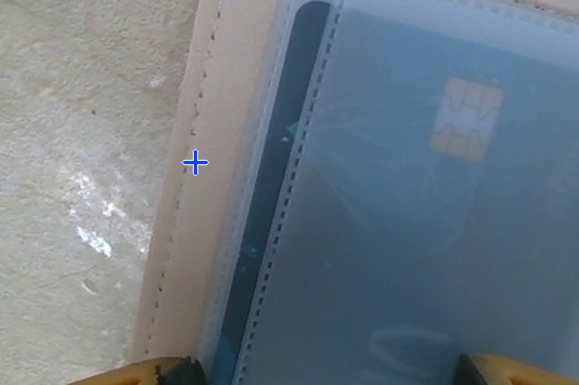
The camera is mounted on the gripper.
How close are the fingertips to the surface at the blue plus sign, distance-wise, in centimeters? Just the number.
4.2
